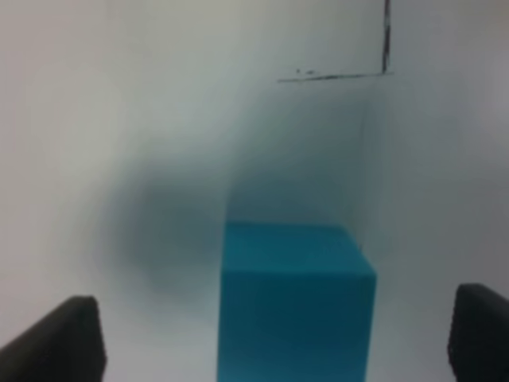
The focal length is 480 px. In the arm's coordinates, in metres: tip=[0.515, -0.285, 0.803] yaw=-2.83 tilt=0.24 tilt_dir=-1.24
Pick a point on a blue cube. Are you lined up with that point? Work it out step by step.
Blue cube: pixel (299, 282)
Spot straight below the gripper: (265, 305)
Error right in the image ≈ 0.009 m
Error up in the image ≈ 0.005 m
Image right, in the arm's axes = (cos(yaw), sin(yaw)) = (cos(-2.83), sin(-2.83)) = (-0.952, -0.307)
Image up, in the arm's axes = (-sin(yaw), cos(yaw)) = (0.307, -0.952)
Move = error right · image right + error up · image up = 0.009 · (-0.952, -0.307) + 0.005 · (0.307, -0.952) = (-0.007, -0.008) m
Goal = tip + move = (0.515, -0.285) + (-0.007, -0.008) = (0.508, -0.293) m
Length of the move = √((-0.007)² + (-0.008)²) = 0.011 m
Lined up (within 0.02 m)? 0.011 < 0.02, so yes
